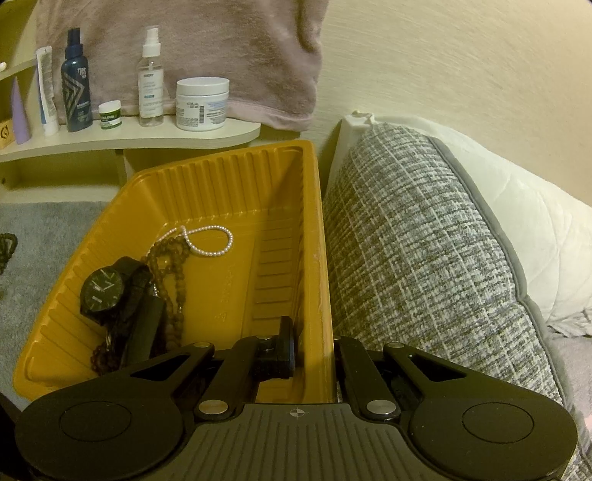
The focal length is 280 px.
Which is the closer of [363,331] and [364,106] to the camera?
[363,331]

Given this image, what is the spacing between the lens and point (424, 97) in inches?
14.68

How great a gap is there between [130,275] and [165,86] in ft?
0.837

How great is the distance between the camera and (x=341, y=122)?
15.67 inches

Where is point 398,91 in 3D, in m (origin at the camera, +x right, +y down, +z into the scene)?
(0.153, -0.226, 0.369)

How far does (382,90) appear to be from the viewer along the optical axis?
0.368 m

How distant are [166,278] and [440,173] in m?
0.250

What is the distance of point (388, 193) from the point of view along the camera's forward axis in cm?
21.8

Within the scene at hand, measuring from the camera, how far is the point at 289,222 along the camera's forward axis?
0.827ft

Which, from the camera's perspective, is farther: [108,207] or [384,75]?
[384,75]

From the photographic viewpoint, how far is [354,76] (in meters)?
0.356

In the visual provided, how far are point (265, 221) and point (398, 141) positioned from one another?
142 mm

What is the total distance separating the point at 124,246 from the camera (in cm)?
22.8

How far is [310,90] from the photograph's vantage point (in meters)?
0.323

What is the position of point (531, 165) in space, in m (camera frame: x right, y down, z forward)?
(0.498, -0.168, 0.439)

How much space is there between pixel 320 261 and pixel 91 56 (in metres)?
0.405

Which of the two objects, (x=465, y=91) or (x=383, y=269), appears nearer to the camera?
(x=383, y=269)

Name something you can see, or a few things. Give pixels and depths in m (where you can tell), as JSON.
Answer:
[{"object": "pearl strand", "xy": [209, 240]}, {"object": "tray", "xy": [229, 171], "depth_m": 0.252}, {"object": "watch", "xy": [102, 290], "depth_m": 0.162}]
